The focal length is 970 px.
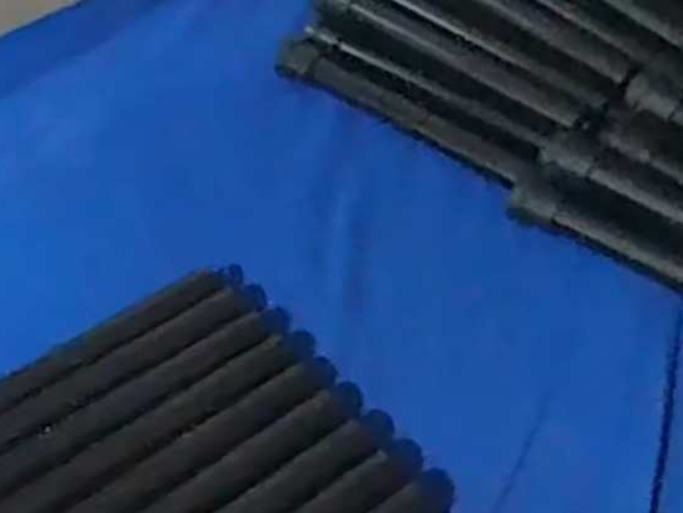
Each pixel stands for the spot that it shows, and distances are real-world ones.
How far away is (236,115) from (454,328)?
29.7cm

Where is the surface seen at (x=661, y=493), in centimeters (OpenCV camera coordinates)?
(16.0, 11.9, 48.7)

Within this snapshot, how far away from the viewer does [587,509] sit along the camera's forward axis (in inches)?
18.80

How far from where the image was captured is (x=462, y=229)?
2.071ft

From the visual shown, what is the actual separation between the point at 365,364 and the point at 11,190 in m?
0.341

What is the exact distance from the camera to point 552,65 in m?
0.698

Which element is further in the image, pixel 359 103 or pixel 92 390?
pixel 359 103

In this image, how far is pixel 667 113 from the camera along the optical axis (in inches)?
24.83

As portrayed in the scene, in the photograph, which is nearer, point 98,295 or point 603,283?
point 603,283

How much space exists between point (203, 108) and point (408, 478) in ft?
1.350

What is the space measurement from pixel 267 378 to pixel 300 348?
4.8 centimetres

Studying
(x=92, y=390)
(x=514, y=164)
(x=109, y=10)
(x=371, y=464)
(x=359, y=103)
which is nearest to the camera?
(x=371, y=464)

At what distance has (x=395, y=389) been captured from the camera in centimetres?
55.8

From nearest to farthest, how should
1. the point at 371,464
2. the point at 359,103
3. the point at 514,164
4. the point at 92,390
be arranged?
the point at 371,464 → the point at 92,390 → the point at 514,164 → the point at 359,103

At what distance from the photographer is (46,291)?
67.4 cm

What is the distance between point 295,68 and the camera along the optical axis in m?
0.780

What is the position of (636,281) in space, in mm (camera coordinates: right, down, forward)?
(177, 15, 584)

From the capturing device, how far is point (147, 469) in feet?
1.699

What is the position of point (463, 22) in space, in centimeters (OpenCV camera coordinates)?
(9.3, -17.8, 74.4)

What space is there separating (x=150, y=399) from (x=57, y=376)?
2.22 inches

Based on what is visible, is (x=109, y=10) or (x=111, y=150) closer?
(x=111, y=150)

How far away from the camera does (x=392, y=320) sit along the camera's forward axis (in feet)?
1.946

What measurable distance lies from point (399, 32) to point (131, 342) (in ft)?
1.103
